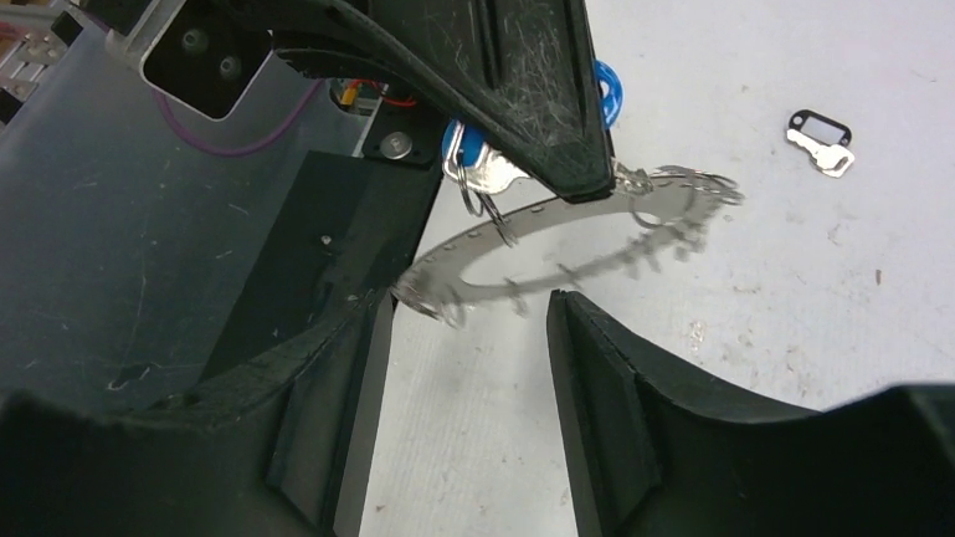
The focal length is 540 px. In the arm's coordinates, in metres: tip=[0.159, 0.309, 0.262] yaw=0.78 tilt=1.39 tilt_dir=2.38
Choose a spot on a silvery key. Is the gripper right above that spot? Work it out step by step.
Silvery key: pixel (496, 170)
Going straight down, the gripper lands at: (519, 445)
Error right in the image ≈ 0.012 m, after correcting for the viewing angle (in raw pixels, the point is left of the landing spot)
Error up in the image ≈ 0.025 m
Image right, in the arm's axes = (cos(yaw), sin(yaw)) = (cos(0.78), sin(0.78)) = (0.711, 0.703)
Image up, in the arm's axes = (-sin(yaw), cos(yaw)) = (-0.703, 0.711)
Move = error right · image right + error up · image up = 0.012 · (0.711, 0.703) + 0.025 · (-0.703, 0.711) = (-0.009, 0.026) m
Goal = tip + move = (0.159, 0.309) + (-0.009, 0.026) = (0.150, 0.335) m
Distance to move = √((-0.009)² + 0.026²) = 0.028 m
Lined up (within 0.02 m)? 0.028 ≥ 0.02, so no
